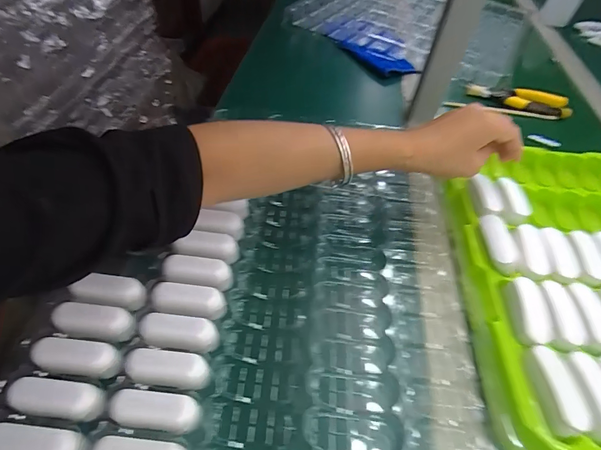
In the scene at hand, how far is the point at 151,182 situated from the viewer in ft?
0.804

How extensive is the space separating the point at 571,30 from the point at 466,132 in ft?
2.702

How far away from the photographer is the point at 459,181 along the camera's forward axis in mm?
464

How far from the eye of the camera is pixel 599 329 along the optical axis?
1.125 feet

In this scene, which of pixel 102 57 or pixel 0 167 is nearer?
pixel 0 167

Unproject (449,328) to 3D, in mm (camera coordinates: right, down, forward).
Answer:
(142, 98, 350)

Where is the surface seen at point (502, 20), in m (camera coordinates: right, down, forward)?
(0.493, -0.501, 0.891)

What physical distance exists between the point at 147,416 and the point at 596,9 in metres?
2.086

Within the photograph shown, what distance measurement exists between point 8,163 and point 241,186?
0.511 ft

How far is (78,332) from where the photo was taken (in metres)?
0.297

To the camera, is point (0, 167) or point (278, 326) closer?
point (0, 167)

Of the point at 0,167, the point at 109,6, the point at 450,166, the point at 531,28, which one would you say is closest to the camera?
the point at 0,167

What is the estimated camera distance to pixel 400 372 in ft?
1.048

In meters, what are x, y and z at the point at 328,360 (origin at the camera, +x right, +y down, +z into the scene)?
(0.024, 0.119, 0.323)

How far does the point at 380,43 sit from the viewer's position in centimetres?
73.2

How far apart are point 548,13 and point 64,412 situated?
1181 mm

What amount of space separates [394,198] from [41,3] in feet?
2.223

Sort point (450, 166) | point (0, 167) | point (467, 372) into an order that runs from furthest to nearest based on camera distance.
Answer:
1. point (450, 166)
2. point (467, 372)
3. point (0, 167)

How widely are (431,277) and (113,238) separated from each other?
0.305 meters

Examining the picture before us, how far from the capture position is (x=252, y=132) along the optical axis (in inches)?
11.95

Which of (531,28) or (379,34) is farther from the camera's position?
(531,28)

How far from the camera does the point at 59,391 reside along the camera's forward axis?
266 millimetres

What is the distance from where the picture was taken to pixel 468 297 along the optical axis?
366mm
